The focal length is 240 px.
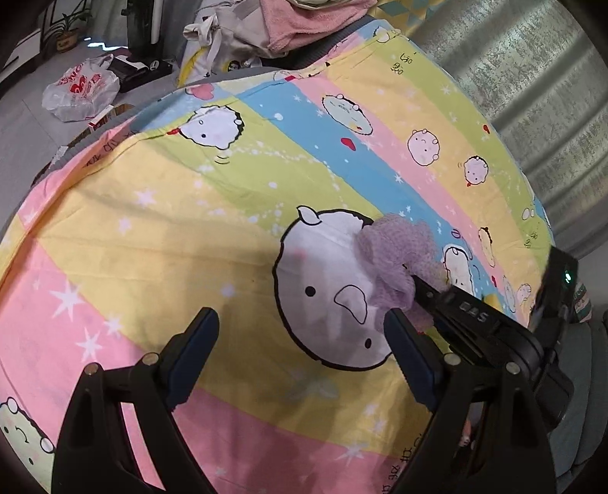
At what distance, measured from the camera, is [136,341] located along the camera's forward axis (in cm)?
9.9

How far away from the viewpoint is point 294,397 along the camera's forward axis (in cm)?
13.1

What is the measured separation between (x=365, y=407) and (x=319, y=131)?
11.82 inches

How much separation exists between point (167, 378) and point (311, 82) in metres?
0.427

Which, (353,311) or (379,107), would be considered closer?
(353,311)

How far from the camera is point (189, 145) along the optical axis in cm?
16.6

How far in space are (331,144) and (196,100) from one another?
16.7 centimetres

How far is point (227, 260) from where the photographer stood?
0.488 feet

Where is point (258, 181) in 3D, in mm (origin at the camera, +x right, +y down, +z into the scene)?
(-38, -55, 190)

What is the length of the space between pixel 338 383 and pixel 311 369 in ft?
0.083

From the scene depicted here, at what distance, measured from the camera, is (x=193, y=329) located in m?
0.087

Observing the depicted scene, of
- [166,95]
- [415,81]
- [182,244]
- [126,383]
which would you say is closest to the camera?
[126,383]

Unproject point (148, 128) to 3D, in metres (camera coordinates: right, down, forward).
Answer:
(-0.131, -0.100, 0.149)

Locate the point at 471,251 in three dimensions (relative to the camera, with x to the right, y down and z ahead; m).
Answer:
(0.312, 0.009, 0.360)

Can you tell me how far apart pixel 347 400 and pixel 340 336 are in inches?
2.00

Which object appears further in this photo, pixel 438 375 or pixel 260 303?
pixel 260 303

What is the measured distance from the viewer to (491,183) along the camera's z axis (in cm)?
40.5

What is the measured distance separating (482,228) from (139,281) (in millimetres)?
636

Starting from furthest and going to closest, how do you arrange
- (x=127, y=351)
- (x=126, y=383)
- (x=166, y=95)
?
(x=166, y=95) → (x=127, y=351) → (x=126, y=383)

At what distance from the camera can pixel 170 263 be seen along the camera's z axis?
126 millimetres

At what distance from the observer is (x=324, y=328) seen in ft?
0.542

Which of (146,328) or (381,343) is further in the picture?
(381,343)

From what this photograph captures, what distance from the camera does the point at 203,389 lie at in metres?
0.108
